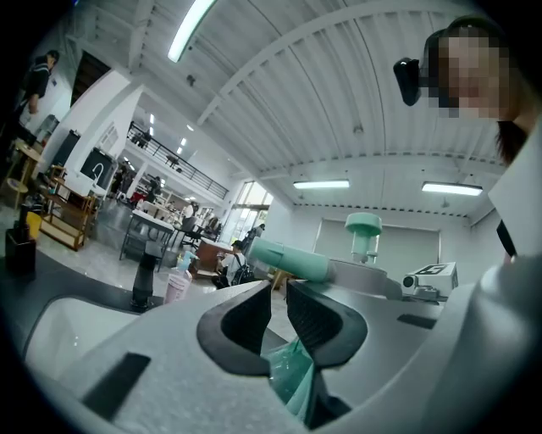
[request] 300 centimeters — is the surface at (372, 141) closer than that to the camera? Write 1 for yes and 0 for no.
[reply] 1
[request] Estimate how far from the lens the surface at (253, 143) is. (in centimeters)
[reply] 242.7
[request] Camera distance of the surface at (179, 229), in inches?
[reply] 93.3
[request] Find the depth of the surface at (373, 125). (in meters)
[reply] 1.218
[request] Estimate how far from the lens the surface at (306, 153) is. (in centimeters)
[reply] 222.6
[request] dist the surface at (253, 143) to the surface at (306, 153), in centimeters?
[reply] 109.6
